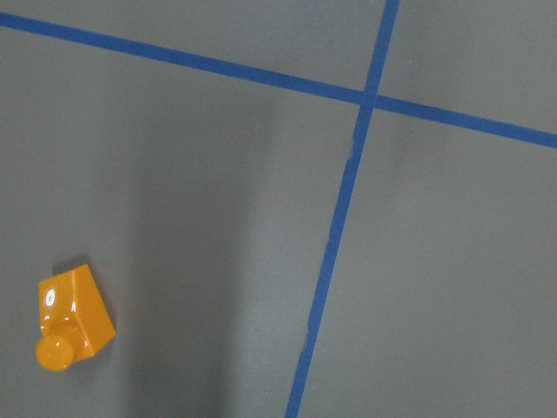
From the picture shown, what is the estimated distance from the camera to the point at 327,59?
0.297 meters

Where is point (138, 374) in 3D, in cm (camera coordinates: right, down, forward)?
(-11.5, 13.7, 33.0)

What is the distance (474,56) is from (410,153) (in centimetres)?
8.3

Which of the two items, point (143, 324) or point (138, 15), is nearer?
point (138, 15)

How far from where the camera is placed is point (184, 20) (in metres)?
0.296

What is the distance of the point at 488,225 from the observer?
1.012 ft

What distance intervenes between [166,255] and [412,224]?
19.3cm

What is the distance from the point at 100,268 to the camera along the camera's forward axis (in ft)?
1.051

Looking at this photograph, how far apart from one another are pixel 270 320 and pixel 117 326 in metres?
0.124

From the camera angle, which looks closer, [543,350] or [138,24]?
[138,24]

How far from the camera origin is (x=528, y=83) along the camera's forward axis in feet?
0.969

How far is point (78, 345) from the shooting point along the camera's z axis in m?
0.286

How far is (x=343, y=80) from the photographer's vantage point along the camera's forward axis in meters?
0.298

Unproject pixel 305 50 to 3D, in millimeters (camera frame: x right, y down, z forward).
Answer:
(19, -116, 296)

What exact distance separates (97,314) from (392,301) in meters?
0.230

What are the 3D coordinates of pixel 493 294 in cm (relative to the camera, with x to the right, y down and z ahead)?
(16.8, 6.8, 31.5)

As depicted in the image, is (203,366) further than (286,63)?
Yes

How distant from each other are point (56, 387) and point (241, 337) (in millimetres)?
162

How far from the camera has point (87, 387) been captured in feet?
1.090

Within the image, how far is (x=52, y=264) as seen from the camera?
1.053ft

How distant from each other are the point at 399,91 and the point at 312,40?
7.4 centimetres
